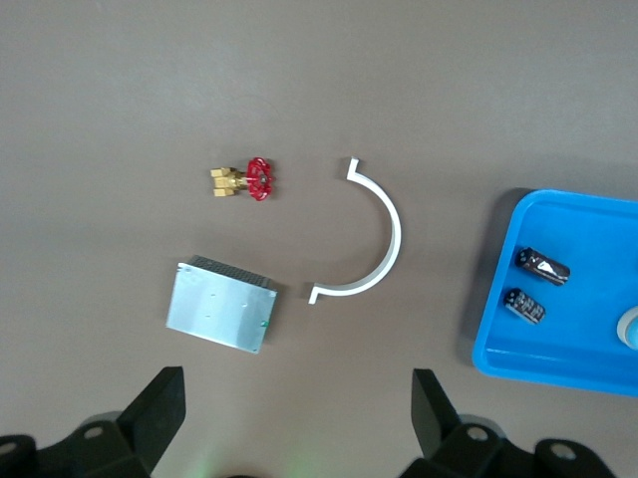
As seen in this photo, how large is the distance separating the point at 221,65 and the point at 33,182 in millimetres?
297

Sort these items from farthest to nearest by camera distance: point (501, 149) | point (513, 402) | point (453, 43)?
point (513, 402)
point (501, 149)
point (453, 43)

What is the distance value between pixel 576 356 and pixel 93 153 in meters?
0.72

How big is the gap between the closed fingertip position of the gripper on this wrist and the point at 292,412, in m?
0.48

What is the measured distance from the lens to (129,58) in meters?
0.46

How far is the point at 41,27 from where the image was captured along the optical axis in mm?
453

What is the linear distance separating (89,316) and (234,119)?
1.173ft

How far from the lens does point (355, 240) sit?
51.5cm

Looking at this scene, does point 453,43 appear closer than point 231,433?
Yes

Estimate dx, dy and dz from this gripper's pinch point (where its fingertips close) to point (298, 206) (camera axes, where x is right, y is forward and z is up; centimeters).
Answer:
(-2.0, 34.0, 11.0)

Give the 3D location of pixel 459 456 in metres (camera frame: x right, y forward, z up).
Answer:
(0.034, 0.094, -0.052)

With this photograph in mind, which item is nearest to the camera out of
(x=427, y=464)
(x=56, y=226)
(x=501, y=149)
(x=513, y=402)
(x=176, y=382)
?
(x=427, y=464)

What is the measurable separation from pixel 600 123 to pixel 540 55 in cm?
11.3

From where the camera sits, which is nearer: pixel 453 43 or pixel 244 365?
pixel 453 43

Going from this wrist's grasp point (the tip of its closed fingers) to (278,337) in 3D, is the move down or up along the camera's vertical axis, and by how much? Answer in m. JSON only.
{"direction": "down", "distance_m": 0.074}

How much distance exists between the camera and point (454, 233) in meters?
0.51

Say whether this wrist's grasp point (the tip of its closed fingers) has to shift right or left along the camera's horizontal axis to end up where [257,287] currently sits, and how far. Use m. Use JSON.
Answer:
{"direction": "left", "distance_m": 0.073}

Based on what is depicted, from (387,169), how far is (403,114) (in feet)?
0.23

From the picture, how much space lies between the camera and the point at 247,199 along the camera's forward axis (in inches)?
19.84

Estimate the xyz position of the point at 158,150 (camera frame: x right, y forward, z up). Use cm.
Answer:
(-20.9, 48.9, 11.7)

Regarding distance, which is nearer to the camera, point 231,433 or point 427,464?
point 427,464

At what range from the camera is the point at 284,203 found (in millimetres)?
504

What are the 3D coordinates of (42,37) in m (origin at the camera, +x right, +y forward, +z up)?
(-0.332, 0.456, 0.245)

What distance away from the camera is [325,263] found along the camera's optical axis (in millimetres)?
526

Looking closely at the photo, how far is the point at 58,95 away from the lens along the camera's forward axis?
0.47 meters

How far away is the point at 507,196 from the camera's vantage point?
19.41 inches

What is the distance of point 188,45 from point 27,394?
582mm
